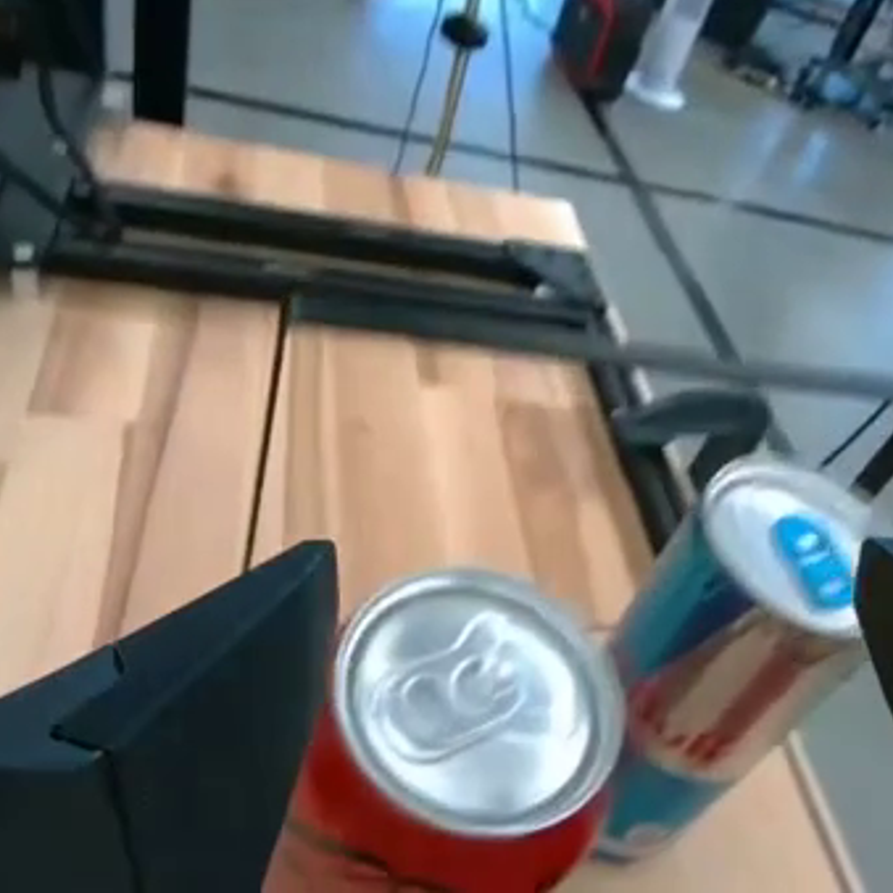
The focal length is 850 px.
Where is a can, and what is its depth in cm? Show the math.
Position in the image: (736, 641)
Edges: (627, 609), (795, 722)
Size in the image = √((795 - 627)² + (722 - 609)²) = 202 px
Actual size ≈ 4.8 cm
Distance from the camera = focal length × actual size / size in the image = 850 × 4.8 / 202 = 20.2 cm
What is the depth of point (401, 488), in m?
0.413
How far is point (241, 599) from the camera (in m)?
0.084
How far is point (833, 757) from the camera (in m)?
1.419
